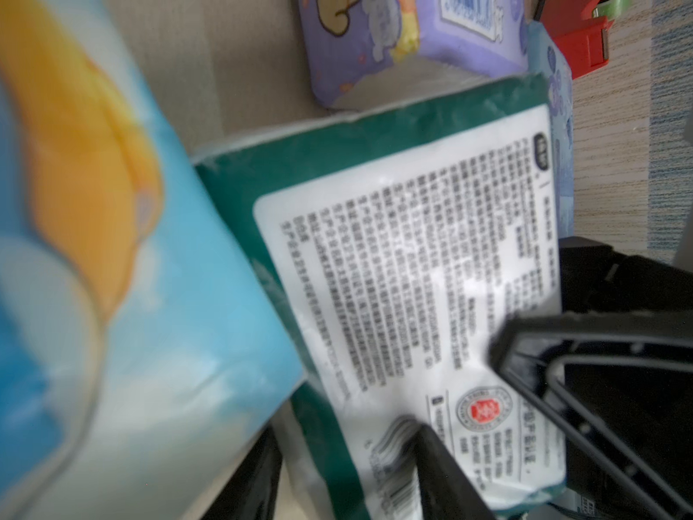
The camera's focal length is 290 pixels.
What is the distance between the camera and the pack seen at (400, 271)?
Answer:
6.6 centimetres
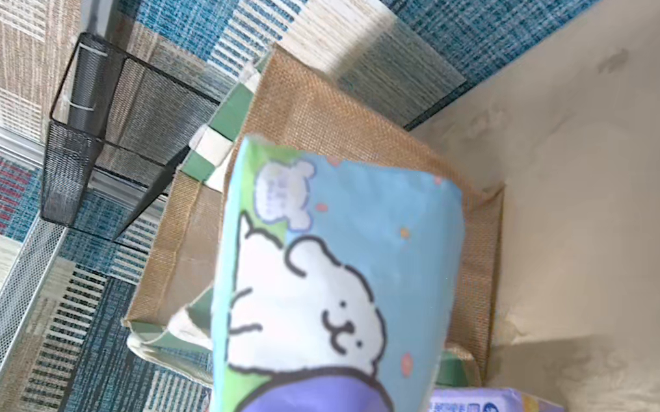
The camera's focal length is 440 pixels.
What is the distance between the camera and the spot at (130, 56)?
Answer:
55.2 centimetres
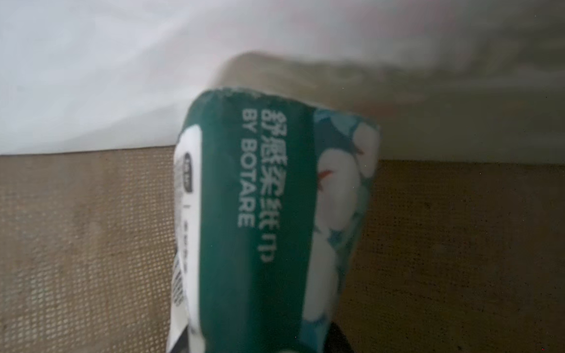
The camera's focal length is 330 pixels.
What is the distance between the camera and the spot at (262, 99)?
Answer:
6.0 centimetres
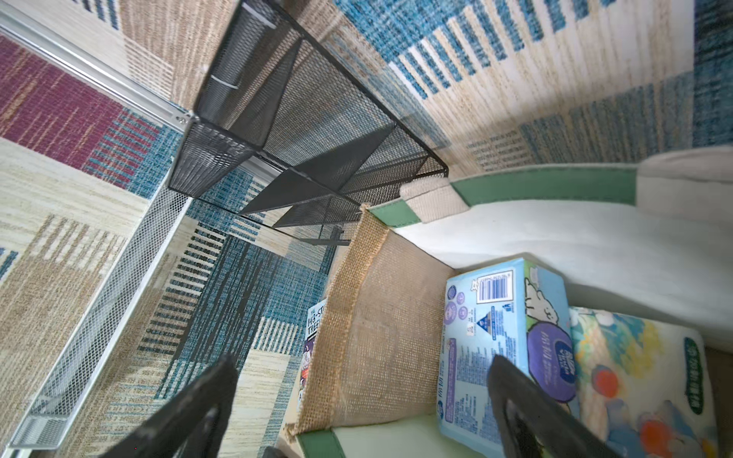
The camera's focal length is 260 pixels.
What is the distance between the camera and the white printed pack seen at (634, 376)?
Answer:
17.6 centimetres
